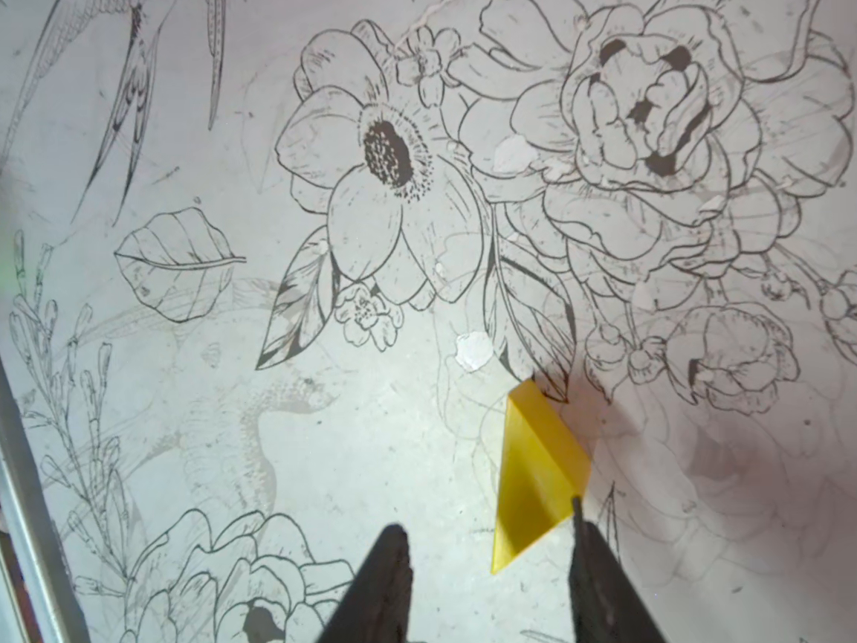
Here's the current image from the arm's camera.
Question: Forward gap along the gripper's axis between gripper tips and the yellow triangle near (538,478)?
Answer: around 0.9 inches

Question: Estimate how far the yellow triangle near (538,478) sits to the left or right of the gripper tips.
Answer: right by 0.4 inches

